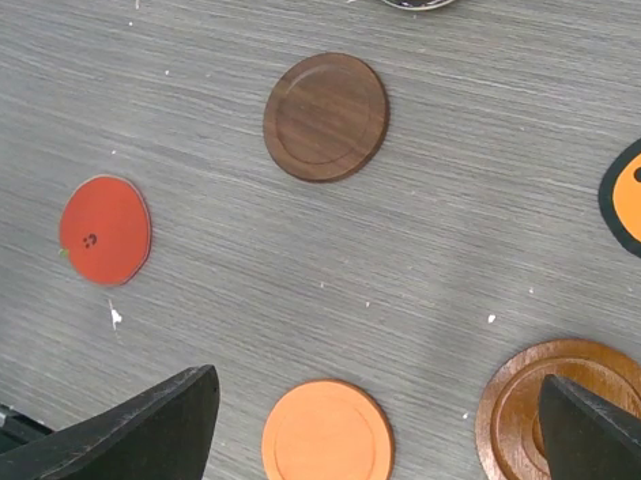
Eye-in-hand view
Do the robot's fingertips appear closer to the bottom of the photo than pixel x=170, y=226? Yes.
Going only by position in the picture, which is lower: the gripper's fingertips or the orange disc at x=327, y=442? In the picture, the orange disc at x=327, y=442 appears lower than the gripper's fingertips.
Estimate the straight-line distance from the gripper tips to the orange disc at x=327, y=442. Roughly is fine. I estimate 24 cm.
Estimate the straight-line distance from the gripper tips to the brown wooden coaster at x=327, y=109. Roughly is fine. I estimate 30 cm.
